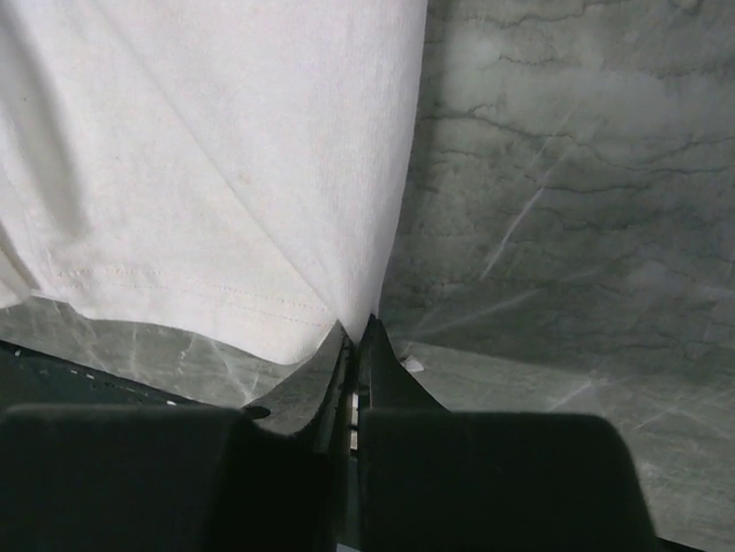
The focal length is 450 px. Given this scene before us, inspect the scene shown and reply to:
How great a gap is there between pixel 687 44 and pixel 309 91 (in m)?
0.07

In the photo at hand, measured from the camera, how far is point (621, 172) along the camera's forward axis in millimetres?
96

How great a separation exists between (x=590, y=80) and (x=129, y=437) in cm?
9.5

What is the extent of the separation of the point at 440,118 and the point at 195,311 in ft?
0.41

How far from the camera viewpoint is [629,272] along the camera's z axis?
0.362 ft

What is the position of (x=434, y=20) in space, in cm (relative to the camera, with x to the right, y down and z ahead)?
(1.3, -5.0, 8.8)

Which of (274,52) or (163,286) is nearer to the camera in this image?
(274,52)

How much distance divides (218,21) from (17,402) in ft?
1.05

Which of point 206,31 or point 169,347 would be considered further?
point 169,347

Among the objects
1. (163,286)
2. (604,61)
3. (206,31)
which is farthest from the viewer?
(163,286)

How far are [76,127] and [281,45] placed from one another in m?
0.08

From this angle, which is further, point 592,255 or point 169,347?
point 169,347

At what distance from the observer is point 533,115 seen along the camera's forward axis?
94 mm

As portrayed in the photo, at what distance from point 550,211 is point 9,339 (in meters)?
0.29

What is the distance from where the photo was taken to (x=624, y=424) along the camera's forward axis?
14.6cm

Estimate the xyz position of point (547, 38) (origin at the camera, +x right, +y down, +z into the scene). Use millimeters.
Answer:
(34, -45, 84)

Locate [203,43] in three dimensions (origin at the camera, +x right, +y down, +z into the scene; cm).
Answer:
(-3.9, -5.5, 10.6)

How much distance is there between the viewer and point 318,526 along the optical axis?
0.07 m

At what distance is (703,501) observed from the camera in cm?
16.0

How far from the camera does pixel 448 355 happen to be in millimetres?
151

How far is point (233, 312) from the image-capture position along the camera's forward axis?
170 millimetres

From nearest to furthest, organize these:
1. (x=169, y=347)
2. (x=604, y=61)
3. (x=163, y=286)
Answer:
(x=604, y=61), (x=163, y=286), (x=169, y=347)

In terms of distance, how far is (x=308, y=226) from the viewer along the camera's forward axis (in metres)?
0.13
